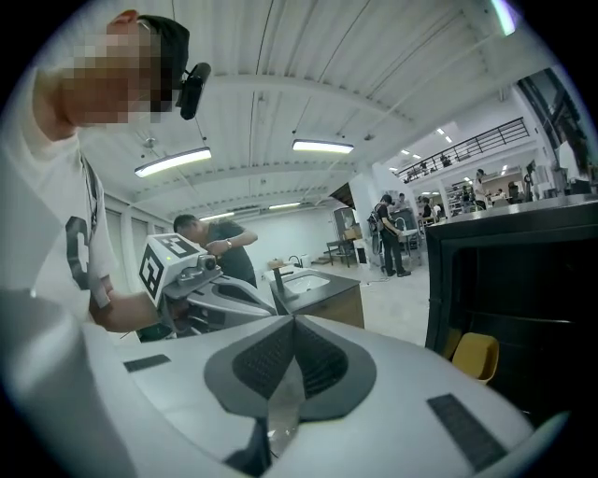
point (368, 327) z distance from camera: 1.35m.
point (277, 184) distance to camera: 3.83m.
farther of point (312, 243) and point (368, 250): Point (312, 243).
